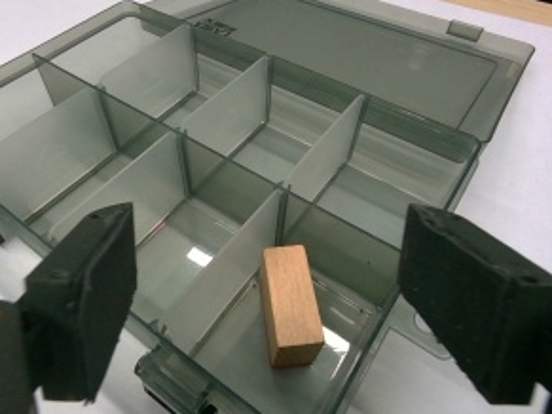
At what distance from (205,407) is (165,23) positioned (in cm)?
18.8

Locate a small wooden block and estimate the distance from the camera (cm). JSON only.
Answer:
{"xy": [289, 306], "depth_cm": 13.3}

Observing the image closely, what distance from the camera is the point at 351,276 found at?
155mm

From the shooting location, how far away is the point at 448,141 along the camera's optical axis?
17.2 cm

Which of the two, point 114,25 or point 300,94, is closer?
point 300,94

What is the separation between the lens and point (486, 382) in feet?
0.244

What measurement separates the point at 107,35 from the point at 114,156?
70mm

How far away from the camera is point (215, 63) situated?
0.217 meters

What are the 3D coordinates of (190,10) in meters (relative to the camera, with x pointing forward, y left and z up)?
(0.270, 0.057, 0.132)

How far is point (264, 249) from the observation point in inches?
5.72

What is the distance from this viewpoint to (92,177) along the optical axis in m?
0.192

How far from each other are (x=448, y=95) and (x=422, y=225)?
17.8 centimetres

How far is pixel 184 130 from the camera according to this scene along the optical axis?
6.32 inches

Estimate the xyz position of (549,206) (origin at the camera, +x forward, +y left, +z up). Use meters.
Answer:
(0.202, -0.124, 0.000)

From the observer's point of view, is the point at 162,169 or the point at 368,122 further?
the point at 368,122

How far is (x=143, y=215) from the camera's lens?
163 mm

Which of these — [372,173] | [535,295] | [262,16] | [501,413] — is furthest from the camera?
[262,16]

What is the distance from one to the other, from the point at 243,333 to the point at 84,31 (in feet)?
0.563
